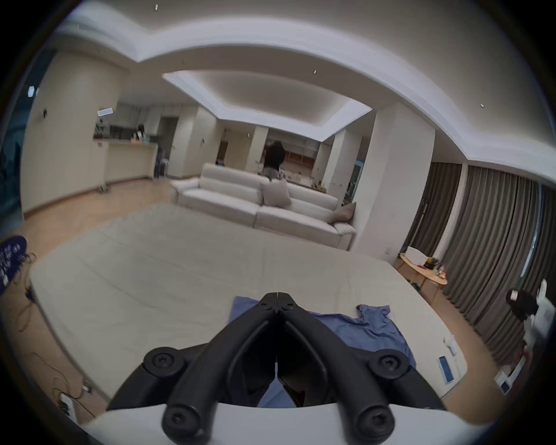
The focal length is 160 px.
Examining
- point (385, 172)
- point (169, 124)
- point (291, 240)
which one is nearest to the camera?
point (291, 240)

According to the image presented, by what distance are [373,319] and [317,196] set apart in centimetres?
226.3

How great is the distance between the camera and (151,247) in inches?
22.74

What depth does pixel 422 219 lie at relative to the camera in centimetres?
274.0

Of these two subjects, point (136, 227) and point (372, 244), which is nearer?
point (136, 227)

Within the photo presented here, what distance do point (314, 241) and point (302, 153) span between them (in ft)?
14.096

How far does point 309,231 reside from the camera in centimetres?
207.9

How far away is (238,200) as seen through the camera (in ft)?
7.771

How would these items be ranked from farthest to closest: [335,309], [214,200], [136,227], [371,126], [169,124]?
[169,124] > [371,126] > [214,200] > [136,227] > [335,309]

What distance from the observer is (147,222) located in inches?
29.76

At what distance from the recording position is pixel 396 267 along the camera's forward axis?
1.946 metres

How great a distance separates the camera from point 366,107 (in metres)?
2.085

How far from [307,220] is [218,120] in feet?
18.065

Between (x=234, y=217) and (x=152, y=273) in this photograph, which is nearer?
(x=152, y=273)

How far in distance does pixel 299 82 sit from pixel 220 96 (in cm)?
252.2

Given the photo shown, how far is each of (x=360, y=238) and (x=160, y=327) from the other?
2.153 m

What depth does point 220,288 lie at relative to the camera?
52.2 cm

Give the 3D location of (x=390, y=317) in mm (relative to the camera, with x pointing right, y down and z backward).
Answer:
(506, 425, -552)

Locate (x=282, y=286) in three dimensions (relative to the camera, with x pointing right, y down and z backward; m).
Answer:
(0.017, 0.254, -0.628)

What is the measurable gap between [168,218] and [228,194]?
64.66 inches

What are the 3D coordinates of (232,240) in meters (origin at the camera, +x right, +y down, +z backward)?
(-0.250, 0.097, -0.879)

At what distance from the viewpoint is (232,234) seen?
95.8 cm

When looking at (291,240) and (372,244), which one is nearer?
(291,240)
